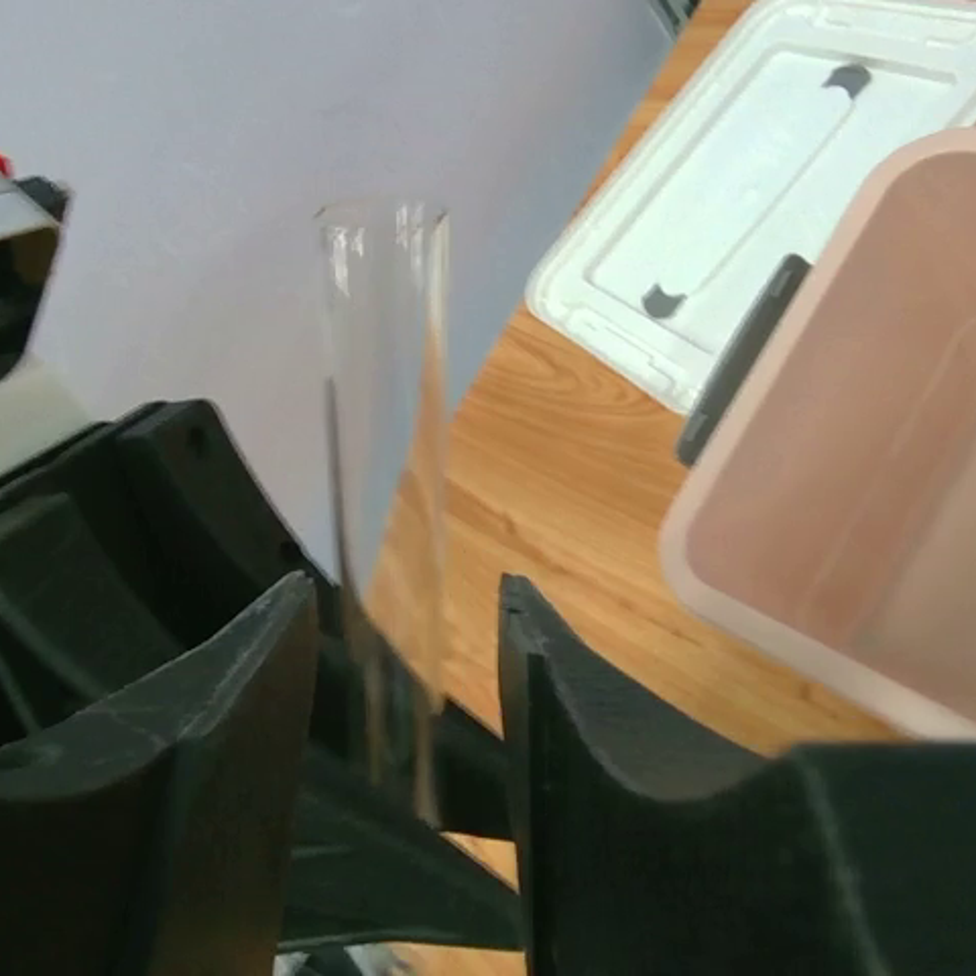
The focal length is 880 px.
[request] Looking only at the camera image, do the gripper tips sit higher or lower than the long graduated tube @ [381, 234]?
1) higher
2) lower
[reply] 2
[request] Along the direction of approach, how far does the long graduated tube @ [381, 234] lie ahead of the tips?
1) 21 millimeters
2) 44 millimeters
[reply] 2
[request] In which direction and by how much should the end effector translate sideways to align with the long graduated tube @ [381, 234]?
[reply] Left by 4 millimeters.
